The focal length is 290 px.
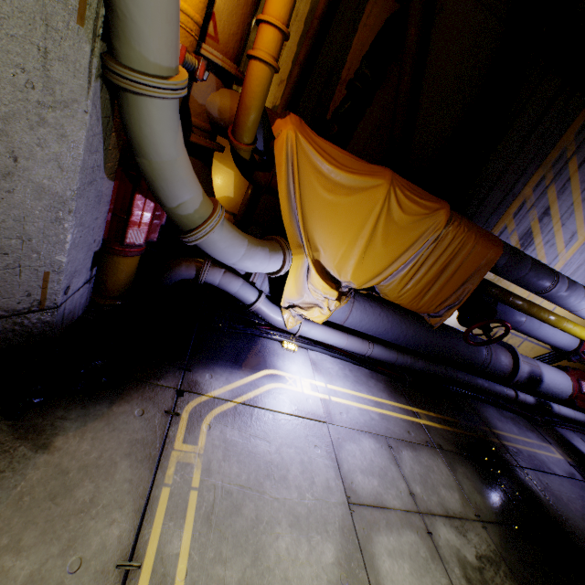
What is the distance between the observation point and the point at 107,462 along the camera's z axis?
6.05 ft

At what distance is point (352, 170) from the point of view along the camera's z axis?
3.52 metres

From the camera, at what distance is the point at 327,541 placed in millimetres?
2023

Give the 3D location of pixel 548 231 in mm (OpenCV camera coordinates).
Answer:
(5027, -1192, 5734)

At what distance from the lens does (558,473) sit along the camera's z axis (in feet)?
13.8

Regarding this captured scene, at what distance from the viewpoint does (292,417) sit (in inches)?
112

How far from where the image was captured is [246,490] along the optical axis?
2.08 metres

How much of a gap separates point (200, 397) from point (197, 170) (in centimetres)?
249

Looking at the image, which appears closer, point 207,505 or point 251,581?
point 251,581

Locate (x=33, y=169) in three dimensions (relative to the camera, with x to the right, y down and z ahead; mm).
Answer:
(-1468, -697, 1657)

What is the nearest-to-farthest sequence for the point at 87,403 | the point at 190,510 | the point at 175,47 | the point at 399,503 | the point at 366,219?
the point at 175,47
the point at 190,510
the point at 87,403
the point at 399,503
the point at 366,219

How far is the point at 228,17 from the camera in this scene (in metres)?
2.78

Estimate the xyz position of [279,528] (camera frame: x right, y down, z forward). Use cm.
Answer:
(-9, 158, 196)

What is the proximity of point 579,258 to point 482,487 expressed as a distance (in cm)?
566

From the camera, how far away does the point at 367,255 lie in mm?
4035

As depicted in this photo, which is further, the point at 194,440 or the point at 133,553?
the point at 194,440

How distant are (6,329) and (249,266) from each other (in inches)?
74.7

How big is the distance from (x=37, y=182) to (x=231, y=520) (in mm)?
2380

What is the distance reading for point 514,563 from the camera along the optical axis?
100 inches

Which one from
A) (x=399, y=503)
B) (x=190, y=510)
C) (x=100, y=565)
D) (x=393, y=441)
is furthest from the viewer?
(x=393, y=441)

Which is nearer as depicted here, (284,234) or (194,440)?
(194,440)

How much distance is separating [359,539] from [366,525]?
15cm

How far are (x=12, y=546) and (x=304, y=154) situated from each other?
3.64 m
